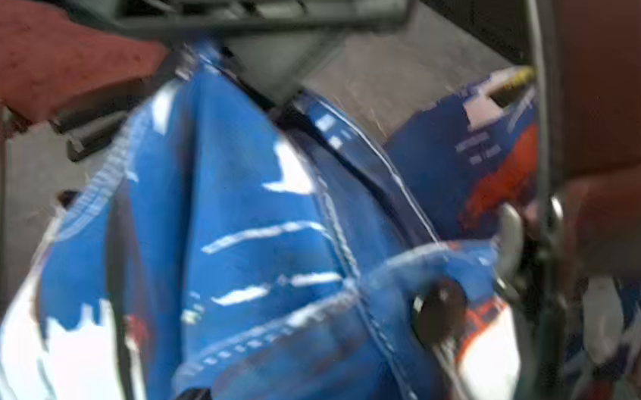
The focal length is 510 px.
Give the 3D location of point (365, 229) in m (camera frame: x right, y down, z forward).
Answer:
(0.012, 0.006, 0.132)

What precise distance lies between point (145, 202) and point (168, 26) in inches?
1.80

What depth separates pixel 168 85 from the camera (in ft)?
0.506

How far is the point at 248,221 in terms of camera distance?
0.137 m

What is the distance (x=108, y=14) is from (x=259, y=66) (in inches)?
1.56

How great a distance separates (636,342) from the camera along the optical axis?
10.0 cm

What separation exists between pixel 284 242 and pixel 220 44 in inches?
2.30

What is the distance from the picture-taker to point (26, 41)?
0.587 m

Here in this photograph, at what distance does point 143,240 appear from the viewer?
15.4 centimetres

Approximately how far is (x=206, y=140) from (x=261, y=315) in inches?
1.82

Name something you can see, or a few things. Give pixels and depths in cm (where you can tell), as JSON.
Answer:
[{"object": "buckle", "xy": [545, 265]}, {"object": "trousers", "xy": [290, 313], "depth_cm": 13.0}]

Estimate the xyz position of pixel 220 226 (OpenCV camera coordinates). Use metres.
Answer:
(-0.024, 0.005, 0.140)

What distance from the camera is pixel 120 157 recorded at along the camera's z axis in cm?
16.3

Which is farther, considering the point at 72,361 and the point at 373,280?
the point at 72,361

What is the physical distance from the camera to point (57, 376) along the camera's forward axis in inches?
7.10

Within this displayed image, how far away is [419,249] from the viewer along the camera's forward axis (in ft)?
0.436
